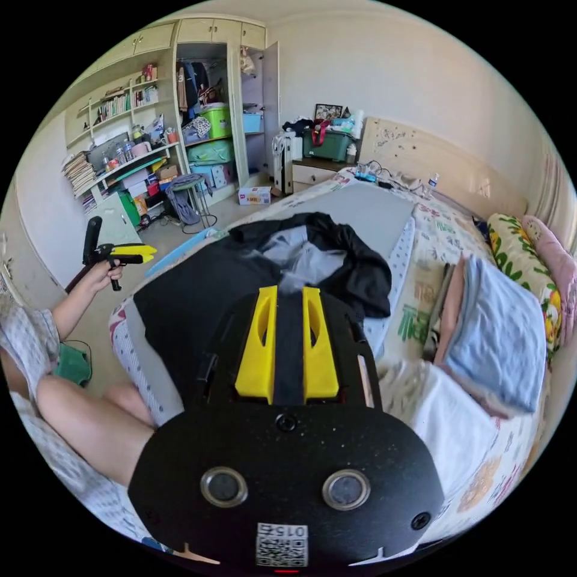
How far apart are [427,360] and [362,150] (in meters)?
2.535

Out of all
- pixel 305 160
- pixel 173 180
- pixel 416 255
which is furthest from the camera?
pixel 305 160

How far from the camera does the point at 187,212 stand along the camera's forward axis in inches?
73.88

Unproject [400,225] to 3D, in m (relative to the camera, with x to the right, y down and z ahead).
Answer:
(0.663, -0.413, 0.847)

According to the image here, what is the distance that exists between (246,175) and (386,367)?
3.207m

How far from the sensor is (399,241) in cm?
73.0

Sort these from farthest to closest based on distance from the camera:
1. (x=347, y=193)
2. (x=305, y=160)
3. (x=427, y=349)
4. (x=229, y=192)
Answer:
1. (x=229, y=192)
2. (x=305, y=160)
3. (x=347, y=193)
4. (x=427, y=349)

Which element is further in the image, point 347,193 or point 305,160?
point 305,160

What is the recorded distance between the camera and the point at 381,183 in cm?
137.5

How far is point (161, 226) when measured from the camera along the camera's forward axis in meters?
2.112

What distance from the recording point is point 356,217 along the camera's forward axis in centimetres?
85.9

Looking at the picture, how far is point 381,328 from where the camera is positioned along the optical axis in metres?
0.449

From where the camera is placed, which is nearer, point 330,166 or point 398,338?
point 398,338

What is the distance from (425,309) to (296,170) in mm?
2227

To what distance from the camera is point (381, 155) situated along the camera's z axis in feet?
5.135

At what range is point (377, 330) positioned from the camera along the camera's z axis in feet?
1.458

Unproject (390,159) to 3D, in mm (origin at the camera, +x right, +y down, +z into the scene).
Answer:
(1280, -1717, 1538)

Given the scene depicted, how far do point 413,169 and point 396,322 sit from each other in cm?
226.6

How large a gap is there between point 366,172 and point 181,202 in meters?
2.286

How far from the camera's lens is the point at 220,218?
209.8cm

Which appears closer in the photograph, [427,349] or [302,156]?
[427,349]

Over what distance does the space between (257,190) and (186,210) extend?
3.424ft

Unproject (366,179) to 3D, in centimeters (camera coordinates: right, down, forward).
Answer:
(81.8, -122.3, 146.8)
